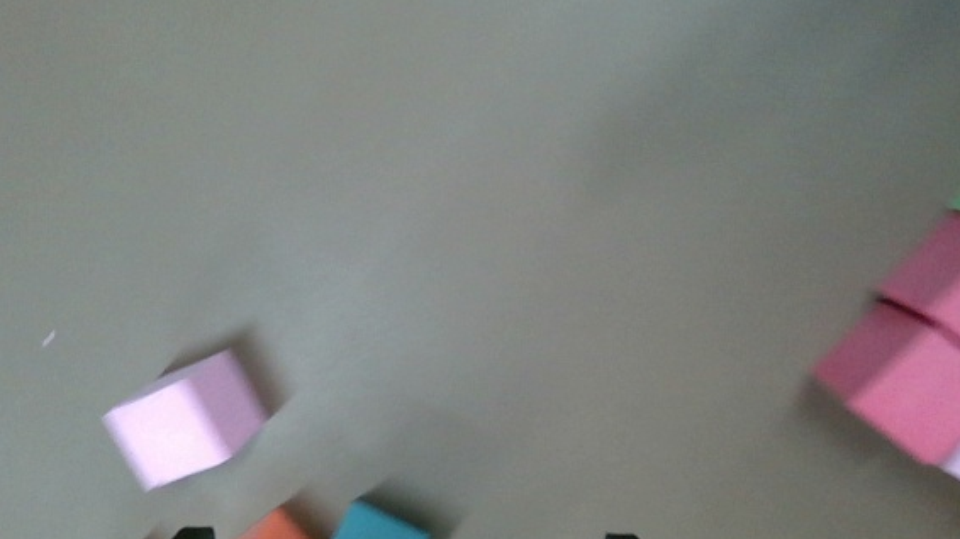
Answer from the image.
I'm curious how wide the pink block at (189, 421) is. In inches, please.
To fit around the pink block at (189, 421), the fingers should spread 2.5 in.
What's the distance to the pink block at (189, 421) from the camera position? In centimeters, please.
The pink block at (189, 421) appears at a camera distance of 41.7 cm.
